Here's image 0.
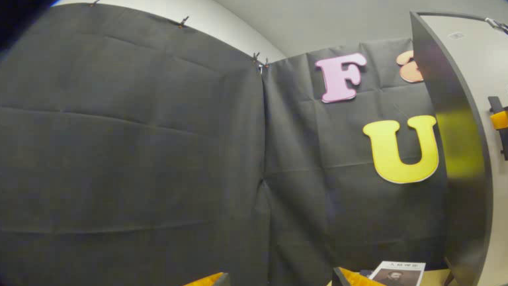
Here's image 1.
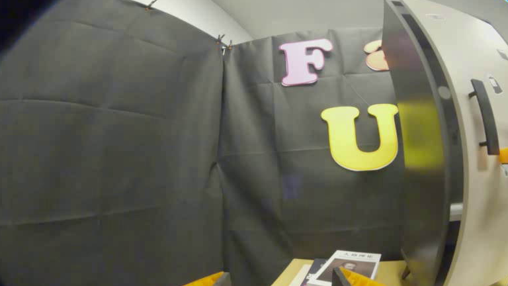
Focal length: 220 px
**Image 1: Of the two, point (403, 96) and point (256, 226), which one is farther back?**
point (256, 226)

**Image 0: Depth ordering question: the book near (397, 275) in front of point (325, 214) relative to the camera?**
Yes.

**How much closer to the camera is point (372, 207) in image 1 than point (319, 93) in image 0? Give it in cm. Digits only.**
33.1

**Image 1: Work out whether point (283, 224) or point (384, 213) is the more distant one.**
point (283, 224)

